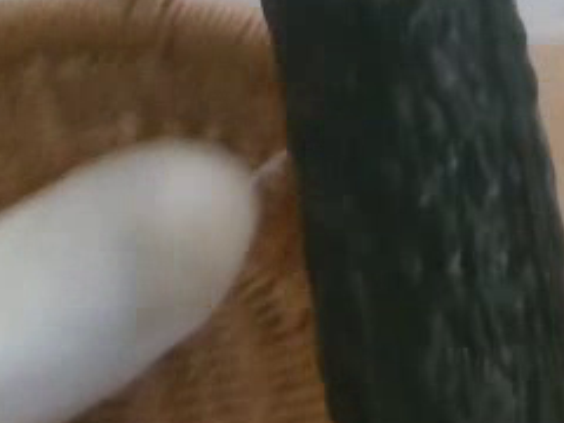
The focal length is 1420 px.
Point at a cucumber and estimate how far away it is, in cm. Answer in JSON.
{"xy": [450, 332], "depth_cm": 14.7}
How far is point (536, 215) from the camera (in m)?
0.151
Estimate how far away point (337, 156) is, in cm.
15.1
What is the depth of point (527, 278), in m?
0.149
